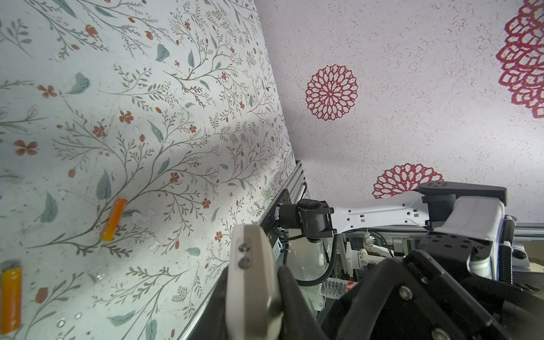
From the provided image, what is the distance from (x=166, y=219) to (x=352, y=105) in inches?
25.48

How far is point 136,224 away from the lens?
23.5 centimetres

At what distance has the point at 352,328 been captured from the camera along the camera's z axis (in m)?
0.09

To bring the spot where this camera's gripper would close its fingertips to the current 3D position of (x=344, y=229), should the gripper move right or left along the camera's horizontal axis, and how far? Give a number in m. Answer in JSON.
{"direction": "right", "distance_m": 0.207}

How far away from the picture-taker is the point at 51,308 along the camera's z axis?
167 mm

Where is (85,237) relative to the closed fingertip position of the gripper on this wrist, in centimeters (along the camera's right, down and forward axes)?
(-17.1, 1.4, 9.9)

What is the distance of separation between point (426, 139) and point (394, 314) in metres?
0.67

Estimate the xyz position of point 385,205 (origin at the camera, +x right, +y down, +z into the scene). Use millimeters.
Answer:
(282, 76, 413)

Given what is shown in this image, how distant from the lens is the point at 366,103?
0.62 metres

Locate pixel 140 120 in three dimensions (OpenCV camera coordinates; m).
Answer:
(-0.154, -0.060, 0.255)

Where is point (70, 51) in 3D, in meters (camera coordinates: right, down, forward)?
(-0.196, -0.117, 0.201)

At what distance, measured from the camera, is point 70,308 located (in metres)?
0.18

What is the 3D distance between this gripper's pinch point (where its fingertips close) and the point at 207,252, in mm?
254

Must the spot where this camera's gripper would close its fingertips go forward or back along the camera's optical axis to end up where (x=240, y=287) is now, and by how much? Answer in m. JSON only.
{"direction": "back", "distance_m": 0.031}

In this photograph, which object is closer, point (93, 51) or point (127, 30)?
point (93, 51)

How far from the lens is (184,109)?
1.048ft

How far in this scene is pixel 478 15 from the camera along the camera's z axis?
0.46m

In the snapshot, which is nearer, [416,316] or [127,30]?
[416,316]

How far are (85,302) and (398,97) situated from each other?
79.2 centimetres

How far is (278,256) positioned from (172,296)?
308 mm

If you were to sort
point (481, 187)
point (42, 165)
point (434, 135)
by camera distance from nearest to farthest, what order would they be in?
1. point (42, 165)
2. point (481, 187)
3. point (434, 135)

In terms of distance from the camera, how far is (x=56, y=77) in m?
0.19

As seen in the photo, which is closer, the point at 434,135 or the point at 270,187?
the point at 270,187

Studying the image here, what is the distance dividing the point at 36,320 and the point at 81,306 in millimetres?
30

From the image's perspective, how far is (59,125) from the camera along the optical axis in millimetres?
186

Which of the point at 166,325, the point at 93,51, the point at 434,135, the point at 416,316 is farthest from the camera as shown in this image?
the point at 434,135

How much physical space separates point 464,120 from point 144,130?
31.04 inches
